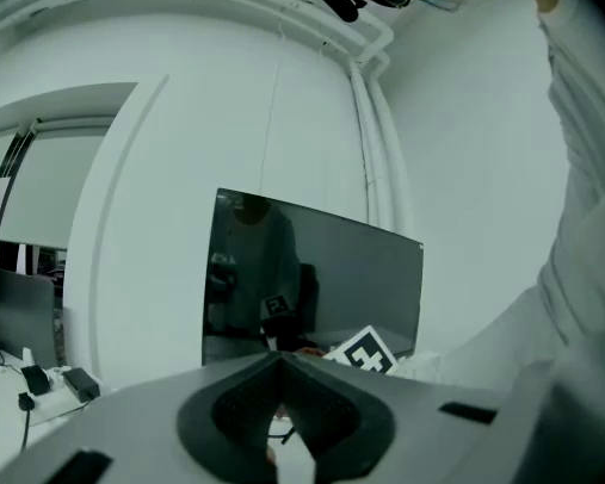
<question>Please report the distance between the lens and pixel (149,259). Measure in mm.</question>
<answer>396 millimetres</answer>
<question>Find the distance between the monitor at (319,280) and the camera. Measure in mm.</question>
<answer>356 millimetres</answer>
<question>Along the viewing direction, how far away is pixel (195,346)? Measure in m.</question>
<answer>0.403 metres</answer>
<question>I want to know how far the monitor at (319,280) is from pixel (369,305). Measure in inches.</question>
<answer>6.3 inches</answer>
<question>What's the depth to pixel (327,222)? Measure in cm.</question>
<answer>38.5 centimetres</answer>
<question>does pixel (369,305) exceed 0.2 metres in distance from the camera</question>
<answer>Yep</answer>
